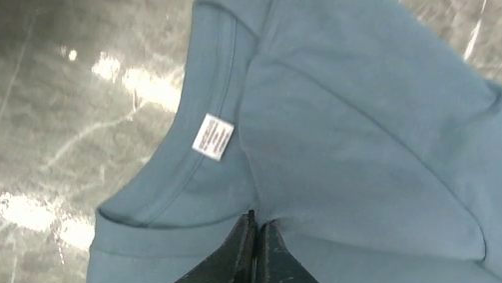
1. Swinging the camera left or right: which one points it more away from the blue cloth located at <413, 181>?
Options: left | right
left
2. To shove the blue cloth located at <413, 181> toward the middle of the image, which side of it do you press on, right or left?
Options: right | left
right
